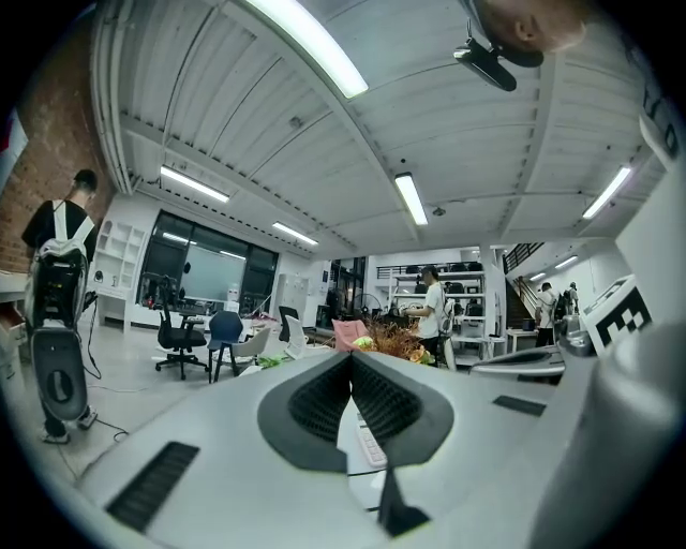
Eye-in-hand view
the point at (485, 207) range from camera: 2.2 meters
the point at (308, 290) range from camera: 4.9 meters
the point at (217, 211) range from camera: 3.1 meters
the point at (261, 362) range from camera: 0.5 meters
